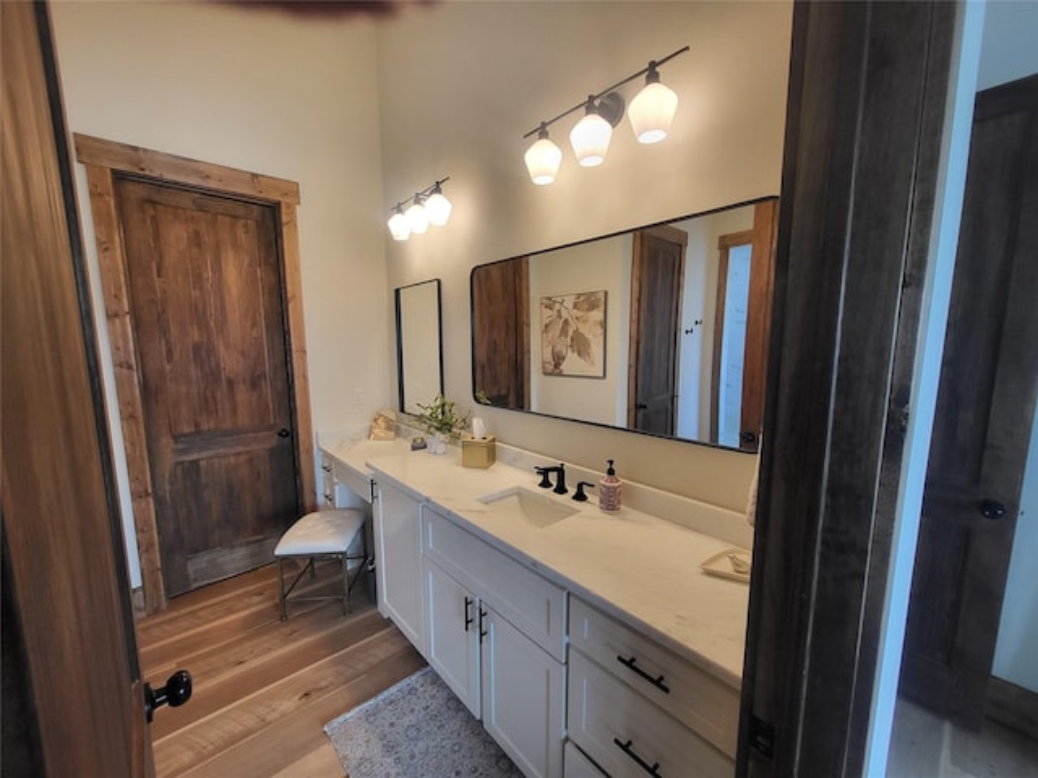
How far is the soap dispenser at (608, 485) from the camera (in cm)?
153.6
